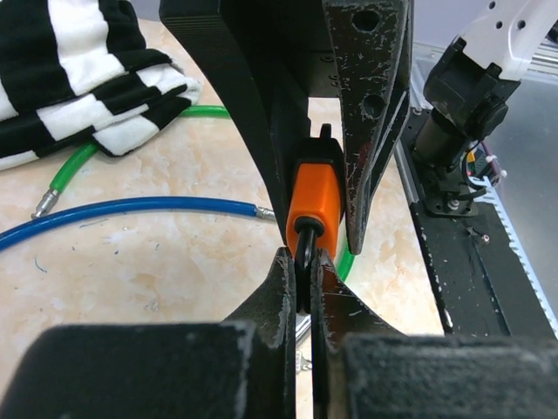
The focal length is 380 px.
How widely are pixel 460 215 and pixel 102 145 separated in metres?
0.40

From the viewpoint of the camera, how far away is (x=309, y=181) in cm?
14.9

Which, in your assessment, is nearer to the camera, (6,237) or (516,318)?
(6,237)

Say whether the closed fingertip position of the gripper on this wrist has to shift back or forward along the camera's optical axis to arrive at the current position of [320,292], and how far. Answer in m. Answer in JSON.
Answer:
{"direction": "back", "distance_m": 0.051}

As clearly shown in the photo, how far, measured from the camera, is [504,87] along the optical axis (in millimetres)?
372

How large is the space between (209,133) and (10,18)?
0.746 feet

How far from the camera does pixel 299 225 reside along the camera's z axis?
0.14m

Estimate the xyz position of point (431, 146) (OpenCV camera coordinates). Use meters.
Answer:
(0.190, -0.079, 0.456)

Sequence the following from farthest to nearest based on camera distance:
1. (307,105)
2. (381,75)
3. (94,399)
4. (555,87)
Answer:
(555,87)
(307,105)
(381,75)
(94,399)

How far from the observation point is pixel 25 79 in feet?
1.28

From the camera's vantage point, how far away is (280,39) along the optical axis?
14.2 cm

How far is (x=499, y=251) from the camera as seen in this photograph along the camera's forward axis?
0.41 m

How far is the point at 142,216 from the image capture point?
0.37 metres

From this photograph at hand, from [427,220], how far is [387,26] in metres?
0.36

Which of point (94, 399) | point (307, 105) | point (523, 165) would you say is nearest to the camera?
point (94, 399)

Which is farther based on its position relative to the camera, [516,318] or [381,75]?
[516,318]

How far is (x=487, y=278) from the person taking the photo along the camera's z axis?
0.39 meters

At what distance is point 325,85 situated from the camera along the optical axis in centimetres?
17.4

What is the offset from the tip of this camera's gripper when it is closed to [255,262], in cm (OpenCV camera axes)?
(-3.3, 3.1, 21.2)

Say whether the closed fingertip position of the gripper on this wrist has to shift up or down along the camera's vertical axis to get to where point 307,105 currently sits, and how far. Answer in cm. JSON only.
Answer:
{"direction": "up", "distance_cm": 7.1}

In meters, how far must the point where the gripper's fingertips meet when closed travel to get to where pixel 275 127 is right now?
0.05

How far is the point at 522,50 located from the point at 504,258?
0.22 meters

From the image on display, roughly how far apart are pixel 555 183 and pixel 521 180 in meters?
0.06

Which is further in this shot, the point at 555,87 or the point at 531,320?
the point at 555,87

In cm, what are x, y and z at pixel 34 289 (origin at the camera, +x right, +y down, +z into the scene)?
(-19.5, 6.4, 31.3)

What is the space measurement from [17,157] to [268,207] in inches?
9.54

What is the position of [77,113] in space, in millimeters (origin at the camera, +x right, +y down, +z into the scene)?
(-200, -95, 387)
